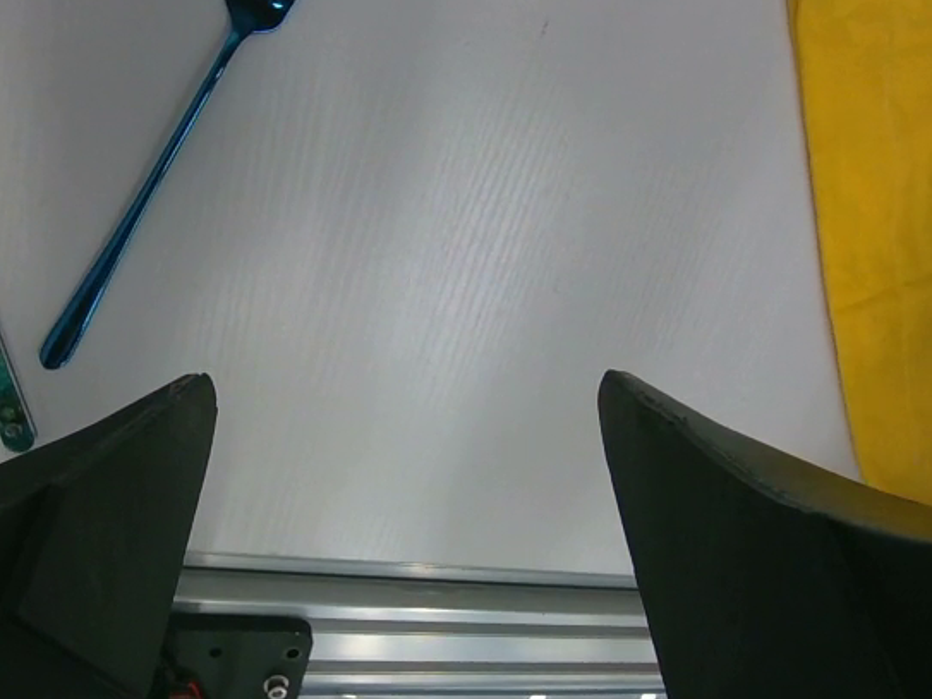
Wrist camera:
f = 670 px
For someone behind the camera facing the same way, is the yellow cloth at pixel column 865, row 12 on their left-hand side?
No.
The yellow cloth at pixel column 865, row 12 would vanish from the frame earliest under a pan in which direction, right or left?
Left.
